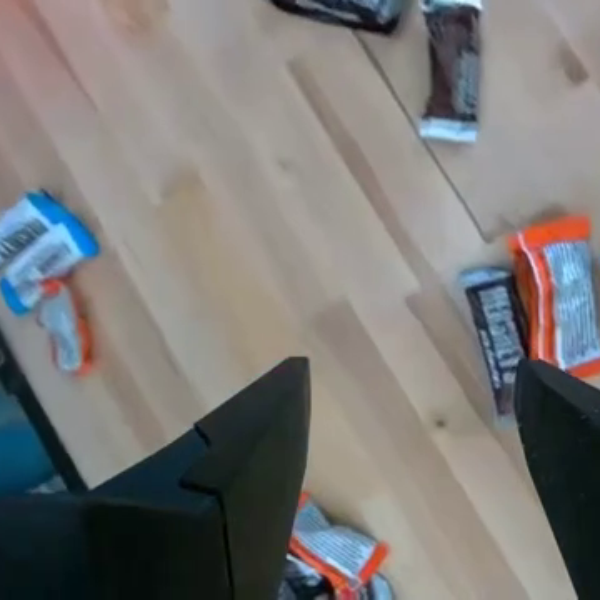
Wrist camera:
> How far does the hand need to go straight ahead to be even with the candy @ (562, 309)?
I'd say 15.8 cm.
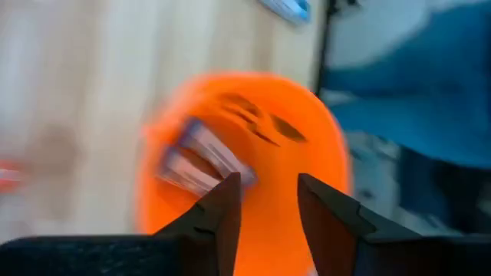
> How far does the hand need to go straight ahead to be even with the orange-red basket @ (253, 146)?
I'd say 14.3 cm.
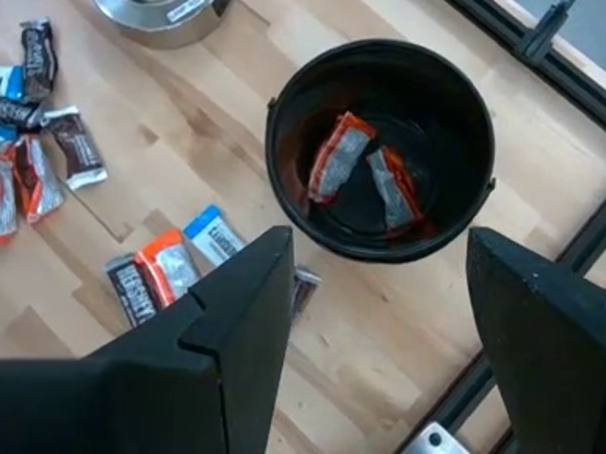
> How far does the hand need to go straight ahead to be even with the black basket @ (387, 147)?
I'd say 31.9 cm.
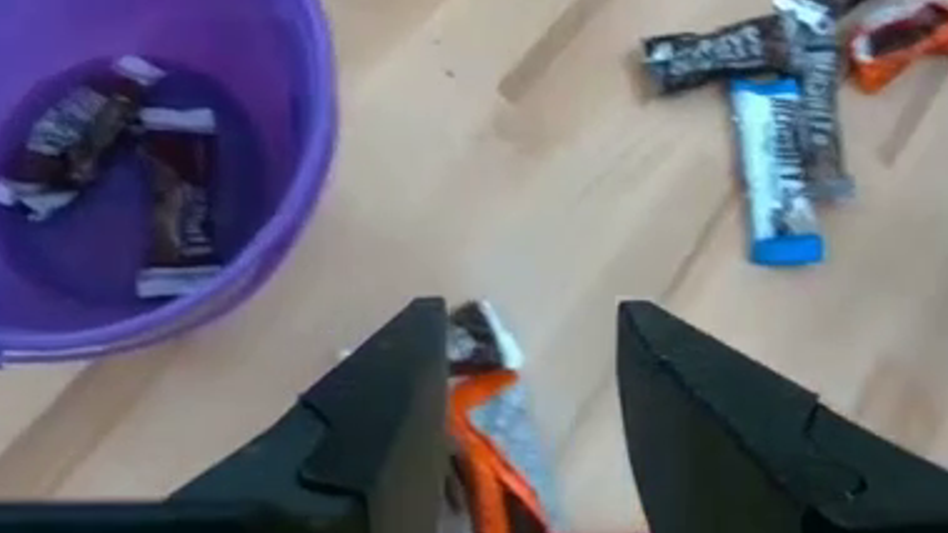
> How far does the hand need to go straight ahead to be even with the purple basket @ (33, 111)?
I'd say 21.2 cm.
